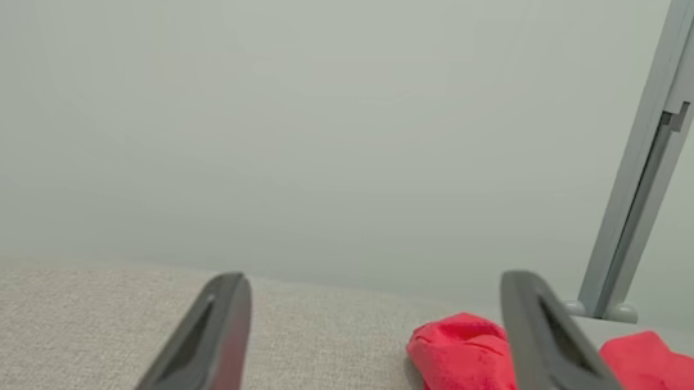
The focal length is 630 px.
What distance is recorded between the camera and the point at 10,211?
0.77 m

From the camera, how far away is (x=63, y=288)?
17.48 inches

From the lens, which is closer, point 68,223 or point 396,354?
point 396,354

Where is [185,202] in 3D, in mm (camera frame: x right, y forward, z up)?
(-187, 754, -10)

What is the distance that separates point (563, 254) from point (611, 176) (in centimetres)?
11.0

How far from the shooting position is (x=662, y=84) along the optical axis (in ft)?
2.25

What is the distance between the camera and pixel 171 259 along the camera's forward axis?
2.555 feet

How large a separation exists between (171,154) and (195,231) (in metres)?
0.10

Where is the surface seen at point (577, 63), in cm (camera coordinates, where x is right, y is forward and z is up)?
(24.9, 67.9, 14.2)

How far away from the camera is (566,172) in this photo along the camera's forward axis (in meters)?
0.72

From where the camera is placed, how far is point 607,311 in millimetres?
786

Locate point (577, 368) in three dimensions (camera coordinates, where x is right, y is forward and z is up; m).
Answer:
(0.030, 0.079, -0.023)

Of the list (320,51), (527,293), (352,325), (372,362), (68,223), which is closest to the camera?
(527,293)

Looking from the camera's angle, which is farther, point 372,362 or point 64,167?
point 64,167

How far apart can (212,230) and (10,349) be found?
40.4cm

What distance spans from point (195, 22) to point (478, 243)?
401mm

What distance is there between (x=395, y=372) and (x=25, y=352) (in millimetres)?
212

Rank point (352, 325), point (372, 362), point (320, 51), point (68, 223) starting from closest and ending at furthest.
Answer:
point (372, 362), point (352, 325), point (320, 51), point (68, 223)

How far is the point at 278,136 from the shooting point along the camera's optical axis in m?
0.72

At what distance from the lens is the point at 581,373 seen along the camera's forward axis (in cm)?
7.8

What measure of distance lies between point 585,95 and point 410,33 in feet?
0.67

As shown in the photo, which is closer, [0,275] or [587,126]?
[0,275]

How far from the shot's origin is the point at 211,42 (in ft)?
2.26
